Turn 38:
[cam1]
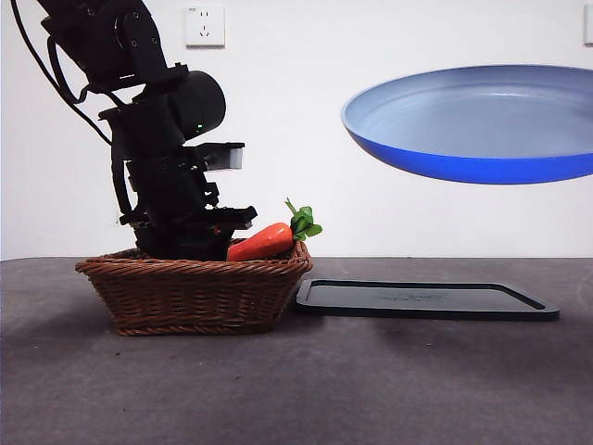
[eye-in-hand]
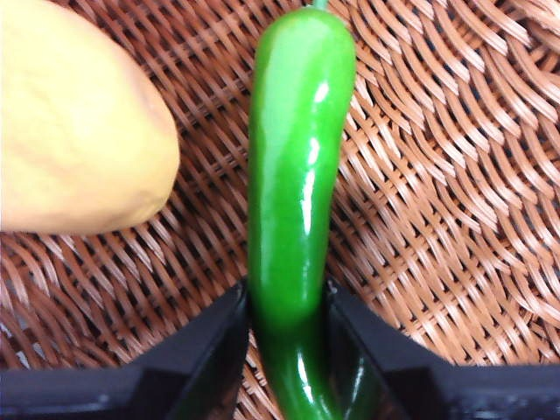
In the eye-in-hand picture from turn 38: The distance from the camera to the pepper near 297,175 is 0.10 meters.
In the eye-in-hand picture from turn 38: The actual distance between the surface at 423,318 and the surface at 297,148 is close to 0.05 meters.
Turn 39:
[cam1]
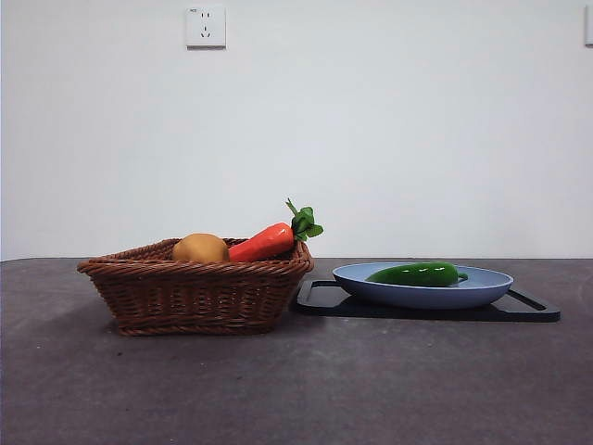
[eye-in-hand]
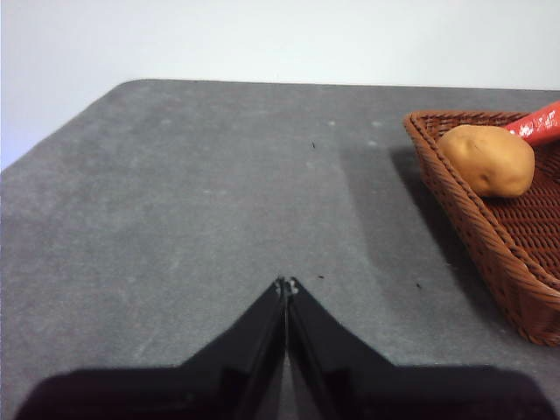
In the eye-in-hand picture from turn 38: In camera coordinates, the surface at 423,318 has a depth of 0.10 meters.
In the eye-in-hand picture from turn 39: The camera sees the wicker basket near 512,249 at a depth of 0.24 meters.
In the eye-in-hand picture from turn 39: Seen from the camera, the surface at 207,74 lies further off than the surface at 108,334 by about 0.47 meters.
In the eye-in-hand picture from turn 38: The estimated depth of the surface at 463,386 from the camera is 0.07 meters.
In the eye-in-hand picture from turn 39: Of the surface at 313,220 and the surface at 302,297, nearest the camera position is the surface at 302,297.
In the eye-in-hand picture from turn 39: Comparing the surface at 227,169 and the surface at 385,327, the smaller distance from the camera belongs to the surface at 385,327.
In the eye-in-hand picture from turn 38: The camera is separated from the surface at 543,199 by 0.12 meters.
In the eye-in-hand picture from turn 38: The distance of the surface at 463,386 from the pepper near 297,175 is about 0.06 meters.
